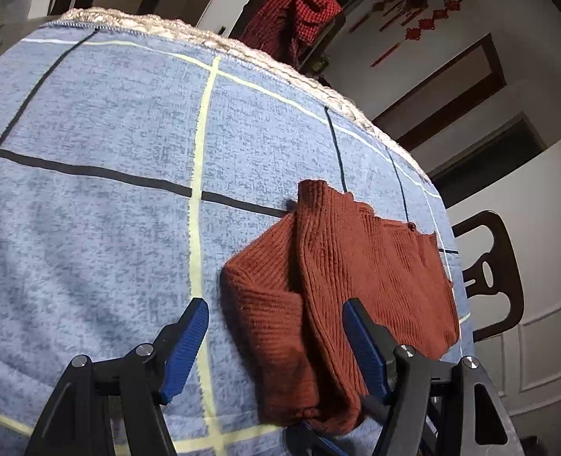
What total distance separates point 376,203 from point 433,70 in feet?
7.470

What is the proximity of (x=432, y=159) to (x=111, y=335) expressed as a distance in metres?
3.148

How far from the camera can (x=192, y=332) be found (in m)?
0.089

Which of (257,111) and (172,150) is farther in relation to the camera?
(257,111)

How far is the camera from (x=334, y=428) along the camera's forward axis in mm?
105

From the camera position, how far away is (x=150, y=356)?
0.066 meters

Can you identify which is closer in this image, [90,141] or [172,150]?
[90,141]

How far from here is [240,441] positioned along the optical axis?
9.7 centimetres

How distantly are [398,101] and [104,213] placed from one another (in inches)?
98.05

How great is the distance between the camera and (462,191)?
7.674 feet

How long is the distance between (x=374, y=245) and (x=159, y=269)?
20.0 centimetres

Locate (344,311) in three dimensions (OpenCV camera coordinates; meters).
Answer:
(0.030, 0.039, 0.107)

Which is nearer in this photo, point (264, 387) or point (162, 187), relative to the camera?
point (264, 387)

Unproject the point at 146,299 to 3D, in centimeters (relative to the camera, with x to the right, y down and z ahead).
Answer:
(-6.9, 3.7, 10.8)

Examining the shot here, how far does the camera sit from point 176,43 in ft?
0.636

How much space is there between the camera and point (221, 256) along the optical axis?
146 mm

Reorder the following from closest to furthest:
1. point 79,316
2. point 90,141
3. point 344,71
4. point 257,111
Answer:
point 79,316 < point 90,141 < point 257,111 < point 344,71

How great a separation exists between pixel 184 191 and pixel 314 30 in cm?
95.0

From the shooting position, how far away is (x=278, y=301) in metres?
0.129

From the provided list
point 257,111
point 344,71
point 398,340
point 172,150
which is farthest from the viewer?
point 344,71

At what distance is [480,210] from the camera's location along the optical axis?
1121 millimetres

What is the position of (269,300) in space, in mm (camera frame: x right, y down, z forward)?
(-6, 39, 127)
